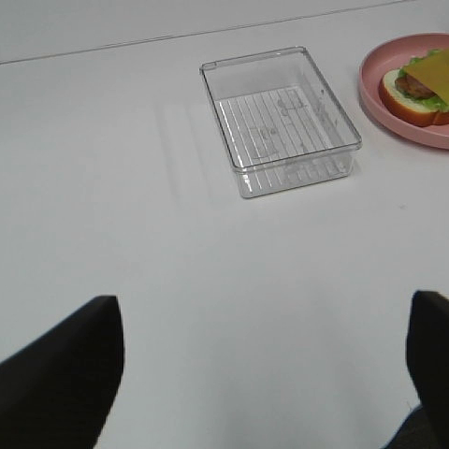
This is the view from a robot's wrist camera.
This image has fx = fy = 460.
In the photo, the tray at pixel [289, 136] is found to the right of the gripper.
